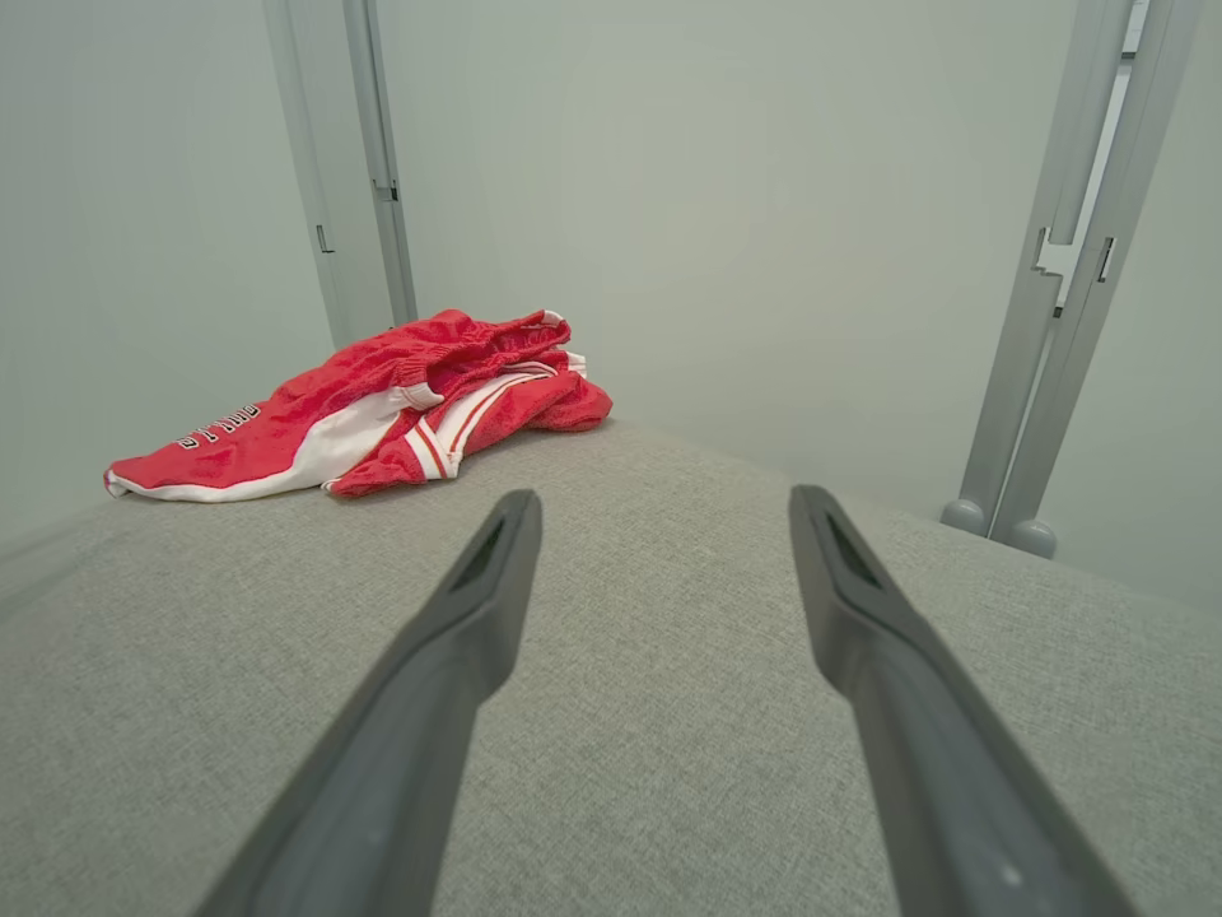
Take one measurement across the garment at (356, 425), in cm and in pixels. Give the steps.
True size ≈ 29.8 cm
Opposite edges: (155, 497), (565, 351)
Size in the image = √((565 − 155)² + (497 − 351)²) = 435 px
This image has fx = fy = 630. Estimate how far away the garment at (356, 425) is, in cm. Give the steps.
Distance = focal length × true size ÷ size in the image = 630 × 29.8 ÷ 435 = 43.2 cm
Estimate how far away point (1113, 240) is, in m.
0.488
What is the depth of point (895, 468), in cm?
67.0
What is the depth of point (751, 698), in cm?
23.0
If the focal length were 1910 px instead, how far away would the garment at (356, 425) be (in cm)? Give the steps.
Distance = focal length × true size ÷ size in the image = 1910 × 29.8 ÷ 435 = 130.8 cm
